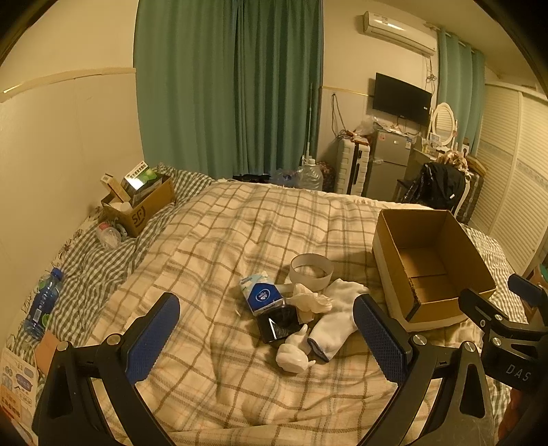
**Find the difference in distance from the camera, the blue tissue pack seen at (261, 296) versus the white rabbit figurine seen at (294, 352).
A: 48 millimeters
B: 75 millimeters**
B

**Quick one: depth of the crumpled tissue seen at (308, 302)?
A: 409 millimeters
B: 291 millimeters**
B

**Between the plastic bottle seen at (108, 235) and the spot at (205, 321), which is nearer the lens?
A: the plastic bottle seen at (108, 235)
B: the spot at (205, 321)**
B

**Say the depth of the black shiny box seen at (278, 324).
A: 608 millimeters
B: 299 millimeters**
B

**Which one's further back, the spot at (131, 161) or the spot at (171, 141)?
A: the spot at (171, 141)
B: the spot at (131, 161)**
A

